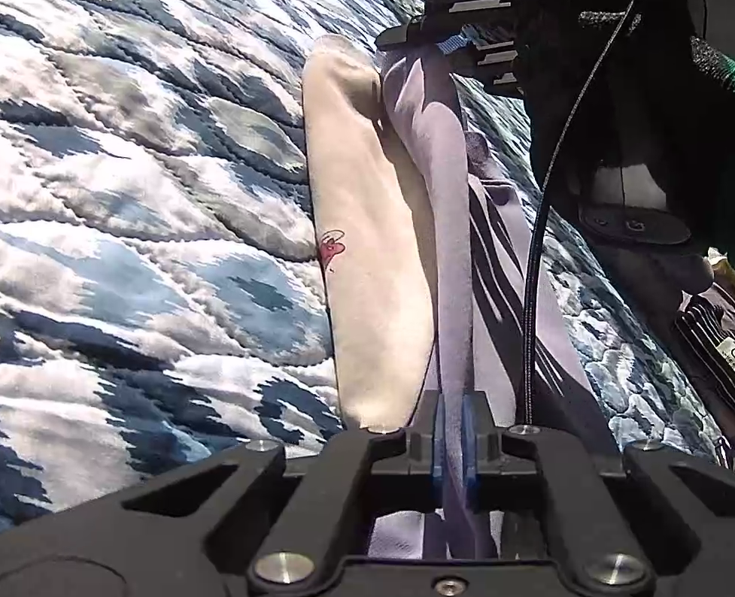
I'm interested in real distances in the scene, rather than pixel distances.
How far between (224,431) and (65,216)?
73 millimetres

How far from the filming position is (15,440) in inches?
3.87

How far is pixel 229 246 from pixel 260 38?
18.7 centimetres

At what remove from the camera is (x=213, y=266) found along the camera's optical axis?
17.3cm

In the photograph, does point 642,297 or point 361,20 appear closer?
point 361,20

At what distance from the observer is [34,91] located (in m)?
0.15

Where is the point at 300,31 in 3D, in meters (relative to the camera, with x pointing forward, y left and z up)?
(0.370, 0.053, 0.190)

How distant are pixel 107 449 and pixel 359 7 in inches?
22.85

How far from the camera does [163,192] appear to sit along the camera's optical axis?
0.17m

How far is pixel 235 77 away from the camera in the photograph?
0.26 metres

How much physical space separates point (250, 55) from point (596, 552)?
0.29 meters

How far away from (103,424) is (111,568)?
0.06m

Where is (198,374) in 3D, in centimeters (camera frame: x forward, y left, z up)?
(14.5, 4.6, -2.0)

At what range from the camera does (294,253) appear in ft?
0.69

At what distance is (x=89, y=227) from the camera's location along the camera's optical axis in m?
0.14

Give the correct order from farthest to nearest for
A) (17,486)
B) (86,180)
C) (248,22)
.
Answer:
1. (248,22)
2. (86,180)
3. (17,486)

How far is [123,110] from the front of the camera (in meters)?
0.18

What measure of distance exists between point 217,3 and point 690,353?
24.84 inches

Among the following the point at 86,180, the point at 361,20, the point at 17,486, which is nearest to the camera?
the point at 17,486

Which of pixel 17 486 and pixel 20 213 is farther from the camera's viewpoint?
pixel 20 213

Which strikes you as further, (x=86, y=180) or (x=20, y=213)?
(x=86, y=180)

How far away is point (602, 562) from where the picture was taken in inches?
2.28

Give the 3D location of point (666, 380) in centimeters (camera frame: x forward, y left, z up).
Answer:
(51.2, -30.3, -8.8)
